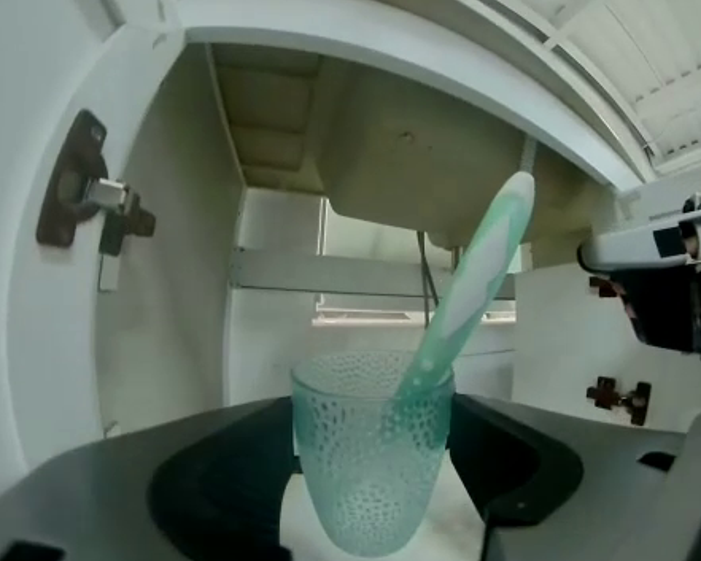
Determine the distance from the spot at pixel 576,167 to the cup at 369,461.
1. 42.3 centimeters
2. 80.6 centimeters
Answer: 1.
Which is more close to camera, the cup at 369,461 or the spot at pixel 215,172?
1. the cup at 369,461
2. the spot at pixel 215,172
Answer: 1.
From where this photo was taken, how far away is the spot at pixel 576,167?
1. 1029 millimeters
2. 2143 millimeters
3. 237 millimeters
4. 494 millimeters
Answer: 3.
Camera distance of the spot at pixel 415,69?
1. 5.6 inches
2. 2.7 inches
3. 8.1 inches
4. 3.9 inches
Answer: 1.
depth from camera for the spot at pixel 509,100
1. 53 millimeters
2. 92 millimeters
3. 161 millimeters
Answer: 3.
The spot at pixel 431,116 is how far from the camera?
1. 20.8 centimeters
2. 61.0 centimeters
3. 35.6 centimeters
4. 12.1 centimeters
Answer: 1.
